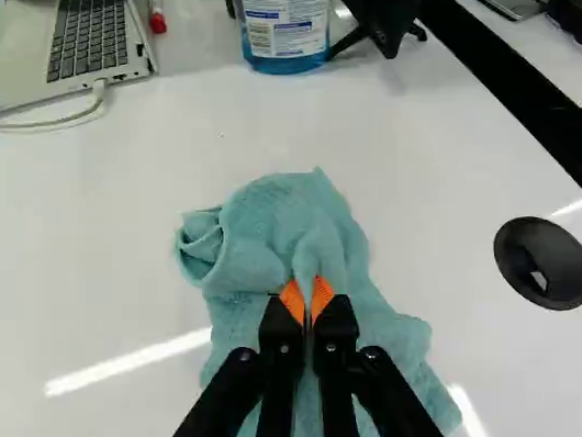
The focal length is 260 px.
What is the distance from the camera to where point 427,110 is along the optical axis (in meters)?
0.319

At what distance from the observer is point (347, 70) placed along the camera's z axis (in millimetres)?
361

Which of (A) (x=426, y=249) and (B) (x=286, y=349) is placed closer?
(B) (x=286, y=349)

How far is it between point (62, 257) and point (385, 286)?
0.940ft

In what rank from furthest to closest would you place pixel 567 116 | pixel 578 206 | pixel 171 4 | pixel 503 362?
pixel 171 4 > pixel 567 116 > pixel 578 206 > pixel 503 362

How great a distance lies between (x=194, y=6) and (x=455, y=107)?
16.87 inches

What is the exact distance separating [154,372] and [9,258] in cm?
17.7

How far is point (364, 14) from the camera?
1.055 ft

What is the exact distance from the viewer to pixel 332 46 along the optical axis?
36.3 centimetres

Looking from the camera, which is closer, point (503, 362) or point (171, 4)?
point (503, 362)

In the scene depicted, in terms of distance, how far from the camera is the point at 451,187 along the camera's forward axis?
10.36 inches

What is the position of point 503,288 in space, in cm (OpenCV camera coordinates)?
(18.3, 6.0, 20.9)

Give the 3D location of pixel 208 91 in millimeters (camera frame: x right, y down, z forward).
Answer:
(-102, -157, 350)

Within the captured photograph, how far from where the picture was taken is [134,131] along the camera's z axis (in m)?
0.320

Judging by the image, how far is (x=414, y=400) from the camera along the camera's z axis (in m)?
0.093

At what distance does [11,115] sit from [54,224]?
0.603 feet

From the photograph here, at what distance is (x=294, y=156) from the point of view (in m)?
0.293

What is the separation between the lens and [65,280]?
232 millimetres

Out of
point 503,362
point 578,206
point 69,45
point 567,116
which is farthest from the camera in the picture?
point 69,45

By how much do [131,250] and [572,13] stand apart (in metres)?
0.672

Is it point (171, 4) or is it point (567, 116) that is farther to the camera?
point (171, 4)

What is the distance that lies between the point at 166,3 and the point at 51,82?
0.232 metres

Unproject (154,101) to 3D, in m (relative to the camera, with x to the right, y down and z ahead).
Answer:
(-0.166, -0.141, 0.345)
